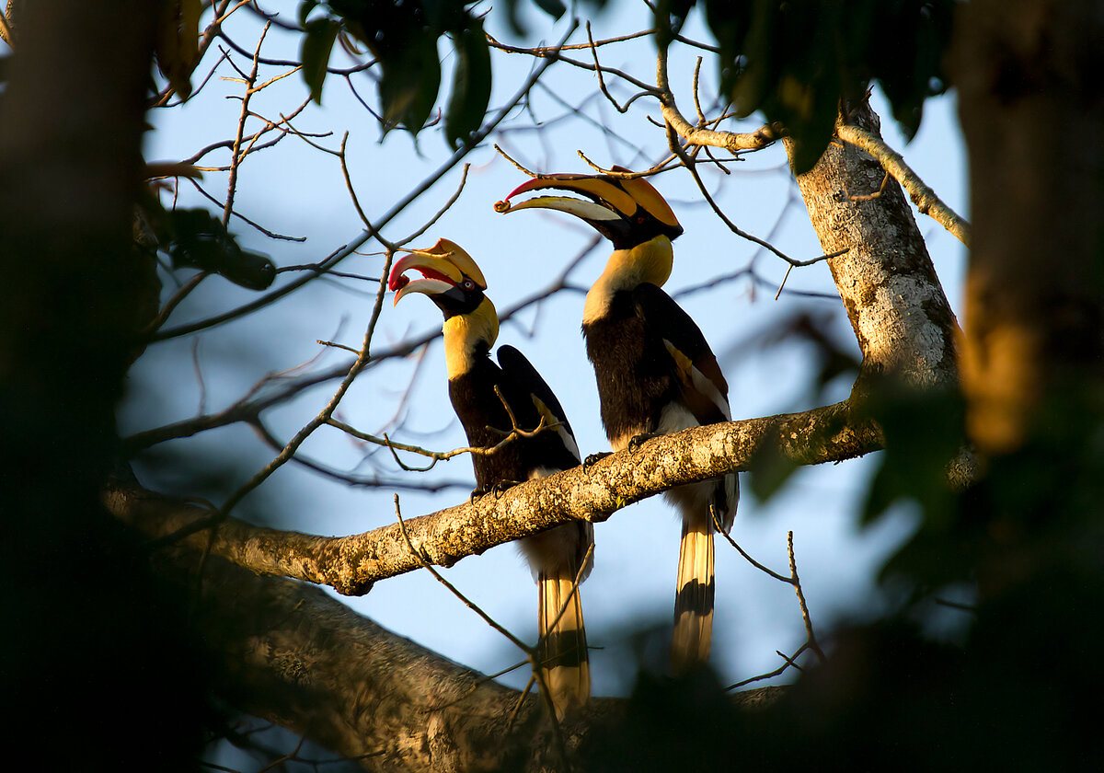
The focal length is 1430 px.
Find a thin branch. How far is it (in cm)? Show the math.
Pixel: (380, 225)
Edge pixels: (151, 338), (575, 27)
Apparent size = sqrt((575 - 151)**2 + (338 - 27)**2) = 526 px
Actual size ~ 83.7 cm
Distance = focal length * actual size / apparent size = 1430 * 83.7 / 526 = 227.5 cm
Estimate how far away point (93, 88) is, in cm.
188.3
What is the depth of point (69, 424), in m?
1.82
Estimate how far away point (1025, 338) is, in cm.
169.7
